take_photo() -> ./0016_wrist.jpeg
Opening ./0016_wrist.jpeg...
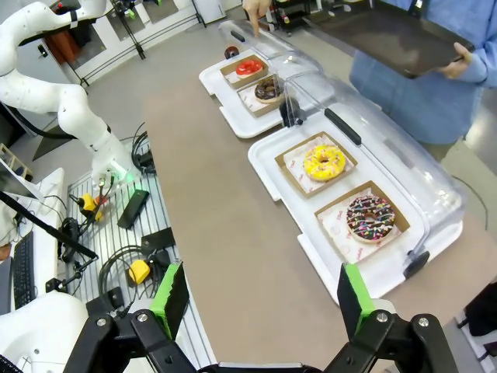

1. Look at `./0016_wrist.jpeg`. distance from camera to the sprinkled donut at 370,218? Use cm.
49.1 cm
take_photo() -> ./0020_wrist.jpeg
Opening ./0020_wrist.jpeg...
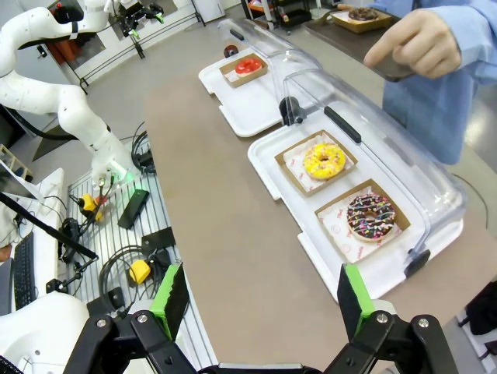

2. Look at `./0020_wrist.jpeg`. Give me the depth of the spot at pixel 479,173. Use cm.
138.0 cm
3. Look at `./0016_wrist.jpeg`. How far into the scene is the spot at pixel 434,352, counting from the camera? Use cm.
6.8 cm
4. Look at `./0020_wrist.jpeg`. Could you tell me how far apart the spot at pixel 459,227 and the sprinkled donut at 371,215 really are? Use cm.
19.3 cm
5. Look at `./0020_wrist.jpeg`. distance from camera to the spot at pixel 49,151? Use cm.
294.9 cm
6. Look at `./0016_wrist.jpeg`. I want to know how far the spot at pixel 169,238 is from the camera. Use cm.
80.6 cm
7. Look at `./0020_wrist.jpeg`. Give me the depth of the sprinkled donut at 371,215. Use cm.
49.2 cm
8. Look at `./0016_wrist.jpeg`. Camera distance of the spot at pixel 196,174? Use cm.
72.6 cm
